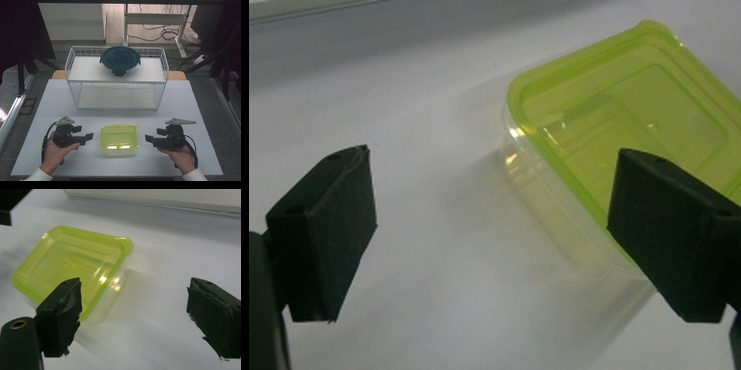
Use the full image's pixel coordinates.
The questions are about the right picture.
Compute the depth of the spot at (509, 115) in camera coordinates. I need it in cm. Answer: about 16 centimetres
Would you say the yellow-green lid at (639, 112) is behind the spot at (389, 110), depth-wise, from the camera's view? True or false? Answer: true
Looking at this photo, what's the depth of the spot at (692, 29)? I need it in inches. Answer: about 15 inches
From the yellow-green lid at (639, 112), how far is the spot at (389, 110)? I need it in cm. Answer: about 17 centimetres
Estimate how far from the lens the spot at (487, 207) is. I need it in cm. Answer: about 19 centimetres
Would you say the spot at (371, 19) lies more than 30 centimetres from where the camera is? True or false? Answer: false
